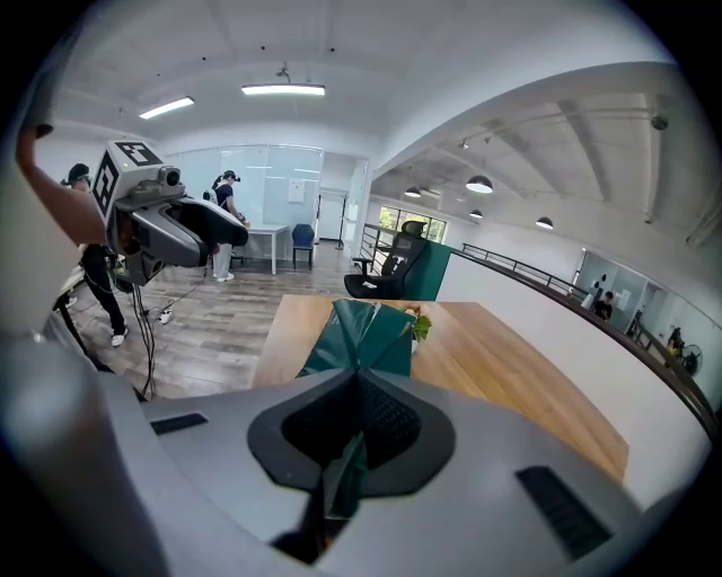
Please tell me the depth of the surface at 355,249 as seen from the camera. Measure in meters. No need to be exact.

Somewhere near 3.95 m.

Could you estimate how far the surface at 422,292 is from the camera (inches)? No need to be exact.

About 60 in from the camera.

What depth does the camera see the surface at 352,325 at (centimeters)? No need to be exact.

I'd estimate 13 cm.

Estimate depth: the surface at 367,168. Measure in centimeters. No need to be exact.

It's roughly 318 cm from the lens.

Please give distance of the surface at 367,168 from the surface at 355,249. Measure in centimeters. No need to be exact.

Estimated: 182 cm.

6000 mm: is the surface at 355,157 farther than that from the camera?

No

